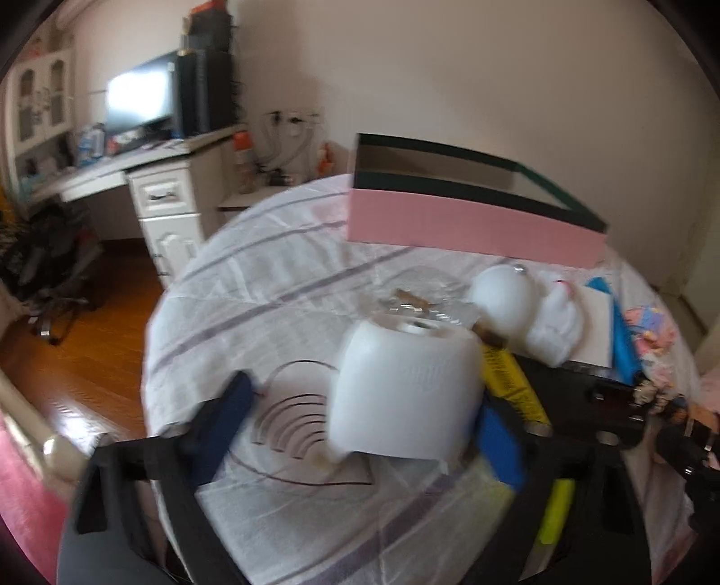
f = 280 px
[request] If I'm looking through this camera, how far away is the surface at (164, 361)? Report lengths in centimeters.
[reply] 11.8 cm or so.
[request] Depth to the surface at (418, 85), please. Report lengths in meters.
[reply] I'd estimate 0.946 m.
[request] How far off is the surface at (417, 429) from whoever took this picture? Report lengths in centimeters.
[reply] Maybe 7.7 cm.
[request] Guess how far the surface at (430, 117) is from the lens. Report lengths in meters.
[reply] Somewhere near 1.038 m.
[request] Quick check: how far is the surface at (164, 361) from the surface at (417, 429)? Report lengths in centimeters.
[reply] About 12.6 cm.
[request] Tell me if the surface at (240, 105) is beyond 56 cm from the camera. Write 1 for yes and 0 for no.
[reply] 1
